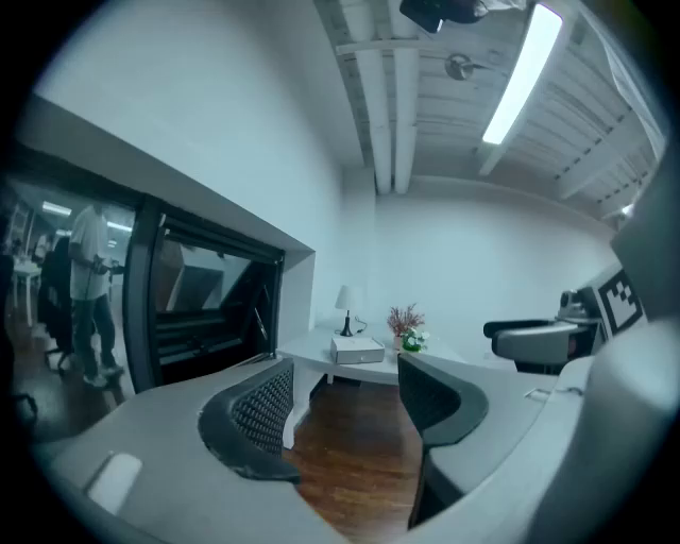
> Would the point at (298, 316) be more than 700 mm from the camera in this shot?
yes
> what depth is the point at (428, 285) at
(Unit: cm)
It's 164.2 cm away.
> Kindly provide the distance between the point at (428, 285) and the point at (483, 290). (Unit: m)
They're about 0.682 m apart.
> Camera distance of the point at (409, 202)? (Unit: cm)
Depth: 179.4 cm.
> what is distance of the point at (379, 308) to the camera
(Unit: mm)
Looks like 1739 mm.
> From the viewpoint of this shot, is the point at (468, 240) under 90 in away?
yes
